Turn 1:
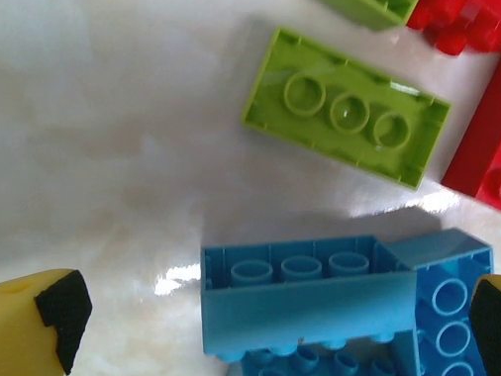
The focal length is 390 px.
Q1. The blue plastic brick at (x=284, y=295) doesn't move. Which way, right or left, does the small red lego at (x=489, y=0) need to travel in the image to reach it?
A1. Left

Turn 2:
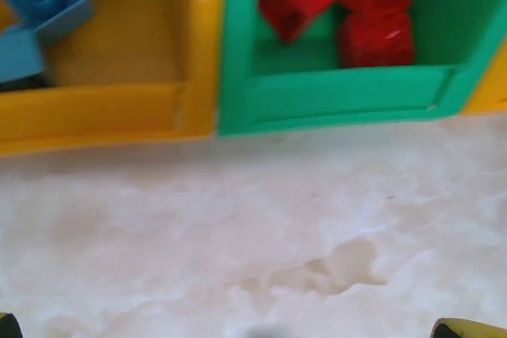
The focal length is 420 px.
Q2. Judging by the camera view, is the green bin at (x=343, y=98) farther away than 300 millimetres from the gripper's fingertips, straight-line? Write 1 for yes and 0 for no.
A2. 0

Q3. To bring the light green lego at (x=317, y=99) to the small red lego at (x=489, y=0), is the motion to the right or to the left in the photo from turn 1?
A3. Right

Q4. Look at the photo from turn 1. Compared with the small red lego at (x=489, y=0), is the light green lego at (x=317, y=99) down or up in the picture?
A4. Down

